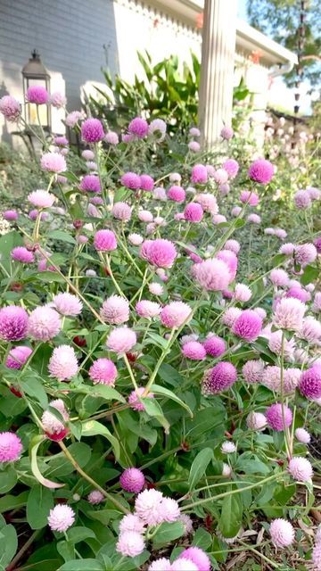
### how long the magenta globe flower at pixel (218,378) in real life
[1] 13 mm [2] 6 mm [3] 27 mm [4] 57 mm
[3] 27 mm

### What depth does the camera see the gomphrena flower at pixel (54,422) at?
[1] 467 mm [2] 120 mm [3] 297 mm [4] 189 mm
[1] 467 mm

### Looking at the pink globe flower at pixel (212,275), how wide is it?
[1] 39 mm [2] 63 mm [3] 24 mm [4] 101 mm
[3] 24 mm

